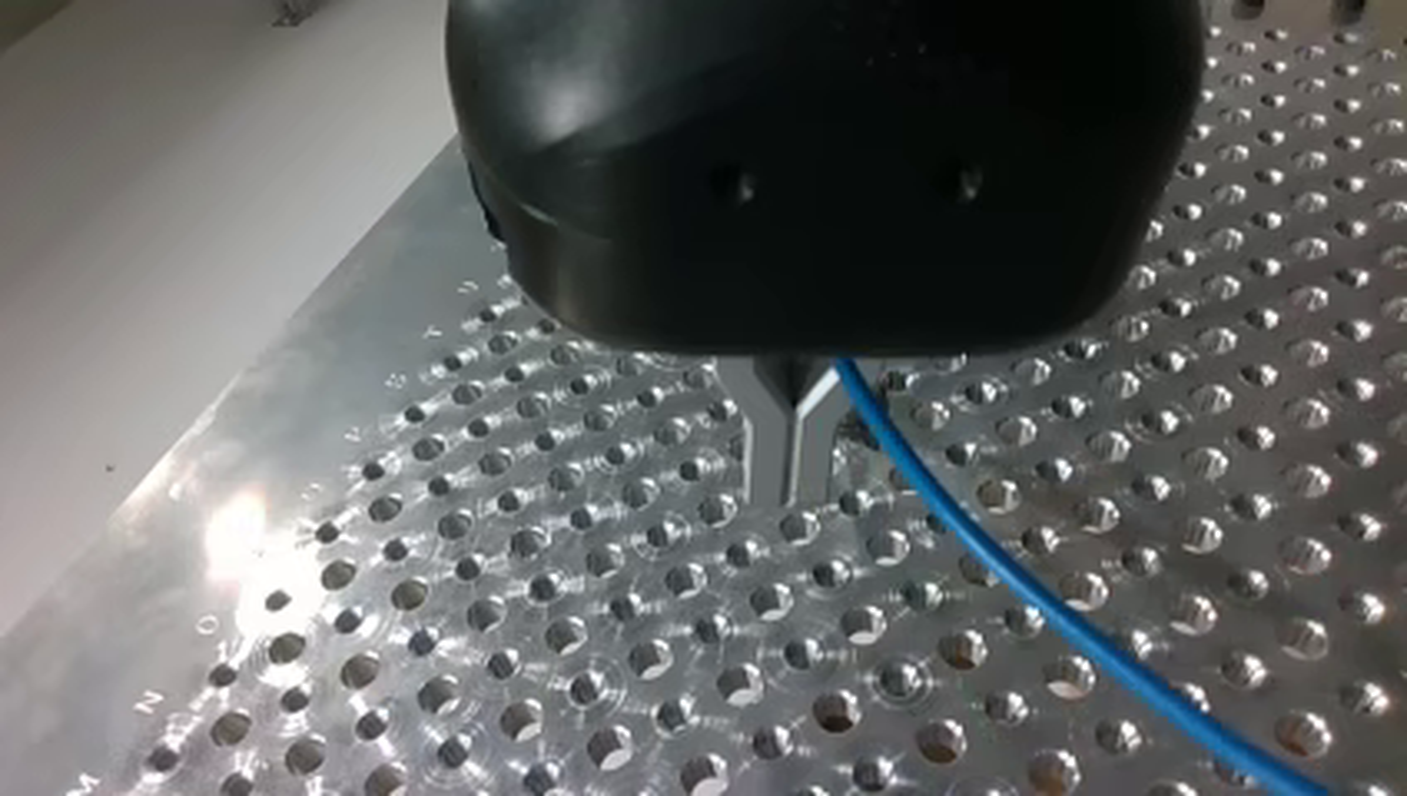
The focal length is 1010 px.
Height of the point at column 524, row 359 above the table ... 0 inches
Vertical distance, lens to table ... 7 inches
